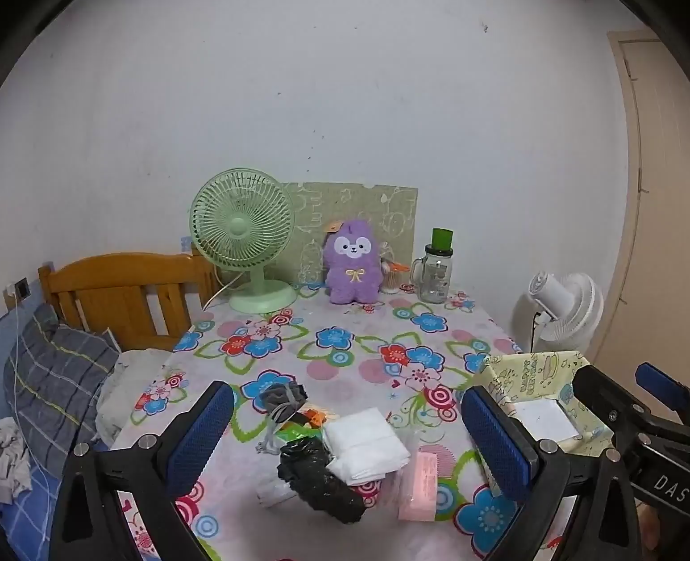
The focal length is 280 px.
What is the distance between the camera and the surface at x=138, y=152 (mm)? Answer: 604 mm
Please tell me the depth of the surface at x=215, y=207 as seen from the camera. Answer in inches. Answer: 19.2 in
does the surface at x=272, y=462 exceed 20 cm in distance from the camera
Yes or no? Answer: yes
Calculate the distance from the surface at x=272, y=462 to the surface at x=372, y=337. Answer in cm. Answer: 32.4 cm
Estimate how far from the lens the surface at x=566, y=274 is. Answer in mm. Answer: 859 mm
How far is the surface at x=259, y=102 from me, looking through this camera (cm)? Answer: 61.2 cm
